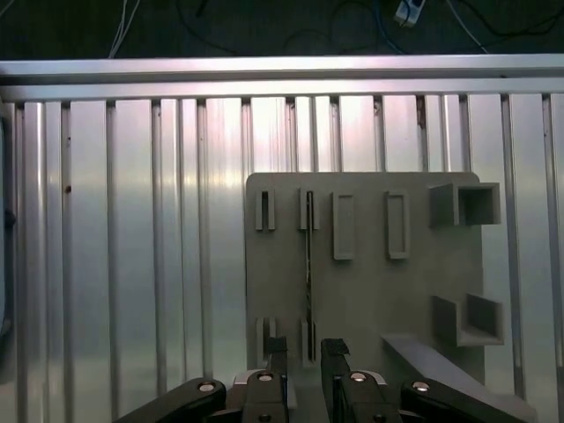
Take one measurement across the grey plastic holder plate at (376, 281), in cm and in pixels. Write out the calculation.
Real span ≈ 20.5 cm
Edges: (246, 298), (481, 292)
Span in pixels = √((481 - 246)² + (298 - 292)²) = 235 px
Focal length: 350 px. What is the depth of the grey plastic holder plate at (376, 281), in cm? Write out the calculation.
Depth = focal length · real span / span in pixels = 350 · 20.5 / 235 = 30.5 cm
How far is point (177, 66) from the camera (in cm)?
30.7
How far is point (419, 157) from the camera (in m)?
0.315
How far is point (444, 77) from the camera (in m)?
0.321
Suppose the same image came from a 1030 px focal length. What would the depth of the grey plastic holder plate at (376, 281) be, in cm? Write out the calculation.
Depth = focal length · real span / span in pixels = 1030 · 20.5 / 235 = 89.9 cm
